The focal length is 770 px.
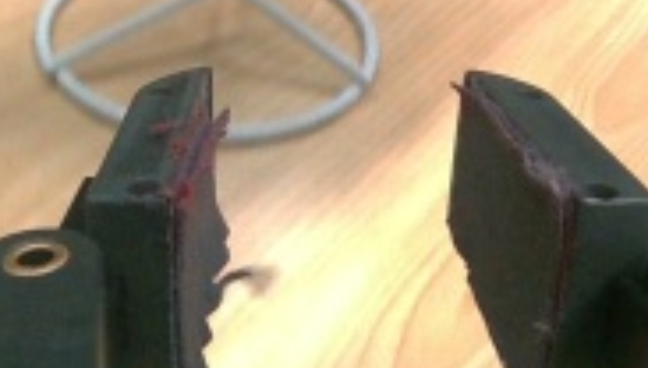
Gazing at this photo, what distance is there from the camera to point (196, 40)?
0.989ft

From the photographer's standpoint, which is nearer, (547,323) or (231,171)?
(547,323)

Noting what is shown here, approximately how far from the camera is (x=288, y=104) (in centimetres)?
28.0

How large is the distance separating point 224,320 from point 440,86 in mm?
138

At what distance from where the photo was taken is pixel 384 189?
10.10 inches

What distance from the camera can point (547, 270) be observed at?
0.265 feet

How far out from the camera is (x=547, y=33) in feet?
1.121

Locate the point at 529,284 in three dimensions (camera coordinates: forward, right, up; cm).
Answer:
(8.6, 2.2, -1.1)

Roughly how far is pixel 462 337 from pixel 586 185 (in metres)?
0.148

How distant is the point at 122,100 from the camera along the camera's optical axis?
26.9 centimetres

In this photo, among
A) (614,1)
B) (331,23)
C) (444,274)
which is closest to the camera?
(444,274)

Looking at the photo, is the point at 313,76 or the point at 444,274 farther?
the point at 313,76

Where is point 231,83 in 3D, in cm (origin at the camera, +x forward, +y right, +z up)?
(28.5, -3.5, 3.8)

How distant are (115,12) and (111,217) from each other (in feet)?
0.836

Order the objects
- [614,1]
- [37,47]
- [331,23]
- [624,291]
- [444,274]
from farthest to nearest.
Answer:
1. [614,1]
2. [331,23]
3. [37,47]
4. [444,274]
5. [624,291]

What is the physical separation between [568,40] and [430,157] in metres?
0.111

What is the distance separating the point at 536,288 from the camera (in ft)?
0.274

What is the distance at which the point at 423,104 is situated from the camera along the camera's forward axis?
29.2cm

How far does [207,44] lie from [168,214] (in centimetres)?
23.6

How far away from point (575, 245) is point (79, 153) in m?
0.201

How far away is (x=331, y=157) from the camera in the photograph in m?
0.264

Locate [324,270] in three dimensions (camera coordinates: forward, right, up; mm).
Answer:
(229, -1, -25)
